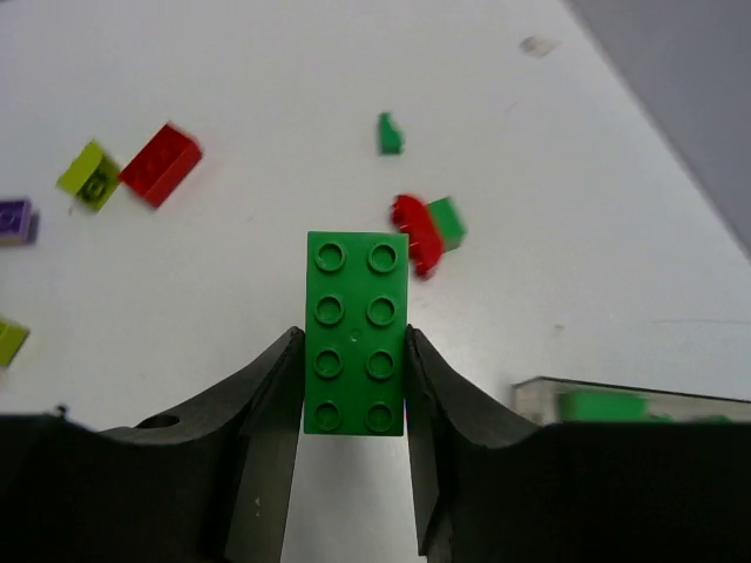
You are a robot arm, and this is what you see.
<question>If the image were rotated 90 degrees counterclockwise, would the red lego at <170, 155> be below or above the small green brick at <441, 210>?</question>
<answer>Below</answer>
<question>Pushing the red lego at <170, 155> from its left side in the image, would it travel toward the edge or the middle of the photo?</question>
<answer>The middle</answer>
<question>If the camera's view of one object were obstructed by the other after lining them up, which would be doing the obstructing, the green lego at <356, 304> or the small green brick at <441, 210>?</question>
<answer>The green lego</answer>
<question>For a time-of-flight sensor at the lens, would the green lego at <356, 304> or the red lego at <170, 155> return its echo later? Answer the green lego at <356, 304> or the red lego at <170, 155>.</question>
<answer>The red lego</answer>
